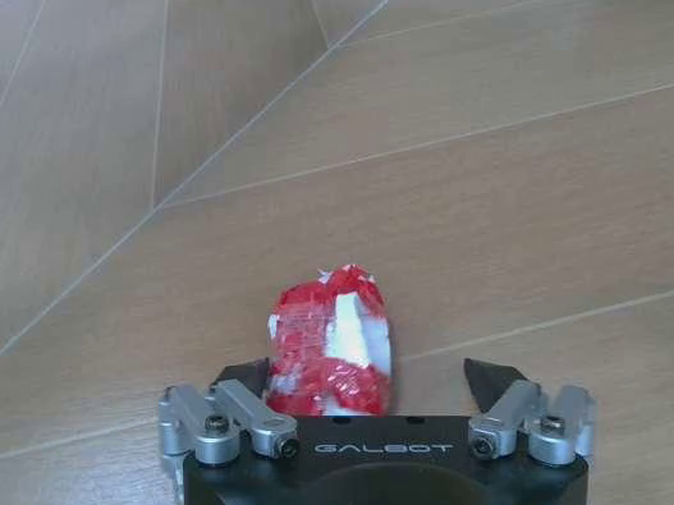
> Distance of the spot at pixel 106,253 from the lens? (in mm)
302 millimeters
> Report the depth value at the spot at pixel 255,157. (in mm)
336 millimeters
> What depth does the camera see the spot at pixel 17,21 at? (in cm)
53.1 centimeters
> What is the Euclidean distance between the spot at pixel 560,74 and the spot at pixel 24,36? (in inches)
19.8 inches
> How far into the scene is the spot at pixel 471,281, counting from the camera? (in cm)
24.9 centimeters
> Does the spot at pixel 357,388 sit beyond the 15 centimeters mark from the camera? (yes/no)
Yes
